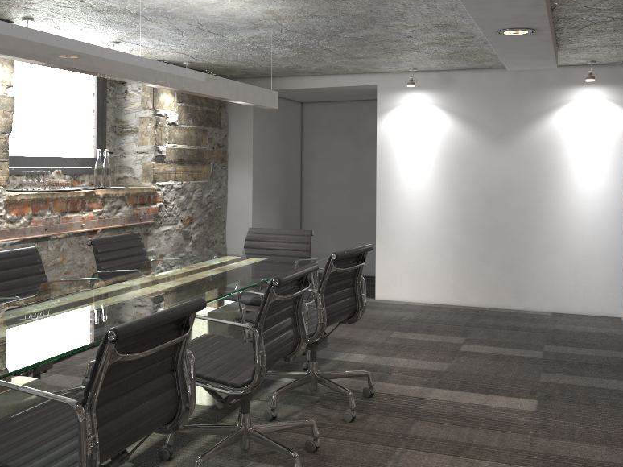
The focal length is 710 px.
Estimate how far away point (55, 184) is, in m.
5.047
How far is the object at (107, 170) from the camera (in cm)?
553.8
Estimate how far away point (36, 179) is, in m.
4.825
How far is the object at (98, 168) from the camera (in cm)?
545.0
